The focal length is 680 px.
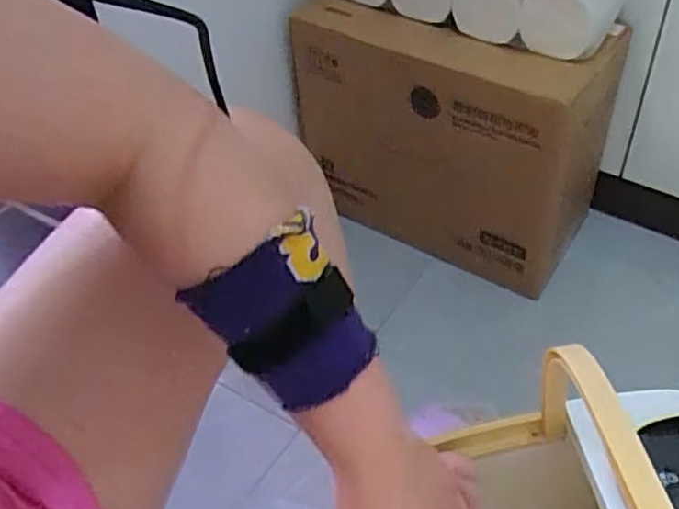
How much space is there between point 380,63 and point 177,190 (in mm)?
604

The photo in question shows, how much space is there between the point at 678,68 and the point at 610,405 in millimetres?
663

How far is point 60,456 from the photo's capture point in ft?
1.534

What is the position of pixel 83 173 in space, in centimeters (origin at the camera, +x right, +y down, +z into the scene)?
(-12.5, -4.0, 35.4)

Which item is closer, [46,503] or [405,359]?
[46,503]

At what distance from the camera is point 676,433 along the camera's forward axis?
19.71 inches

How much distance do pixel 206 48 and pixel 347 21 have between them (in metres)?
0.628

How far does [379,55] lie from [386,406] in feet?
2.030

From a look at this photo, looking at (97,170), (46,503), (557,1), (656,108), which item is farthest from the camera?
(656,108)

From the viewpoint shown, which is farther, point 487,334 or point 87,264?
point 487,334

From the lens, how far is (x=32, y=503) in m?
0.454

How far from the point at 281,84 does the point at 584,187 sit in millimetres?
469

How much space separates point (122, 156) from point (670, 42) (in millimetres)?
758

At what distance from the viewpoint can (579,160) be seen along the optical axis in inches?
33.90

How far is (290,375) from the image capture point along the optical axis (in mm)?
388

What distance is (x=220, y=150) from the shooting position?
0.371 meters

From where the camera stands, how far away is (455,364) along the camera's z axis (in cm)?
91.9

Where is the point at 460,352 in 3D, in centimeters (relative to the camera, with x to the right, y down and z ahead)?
(16.7, 13.4, 92.8)

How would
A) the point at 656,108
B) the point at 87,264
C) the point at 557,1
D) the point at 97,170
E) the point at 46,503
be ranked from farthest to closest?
the point at 656,108
the point at 557,1
the point at 87,264
the point at 46,503
the point at 97,170

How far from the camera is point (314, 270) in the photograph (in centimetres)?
38.3

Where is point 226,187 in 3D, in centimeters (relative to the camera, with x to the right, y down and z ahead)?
(-6.0, -3.6, 37.8)

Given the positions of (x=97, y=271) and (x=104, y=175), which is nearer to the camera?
(x=104, y=175)

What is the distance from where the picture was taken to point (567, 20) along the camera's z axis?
0.770 metres
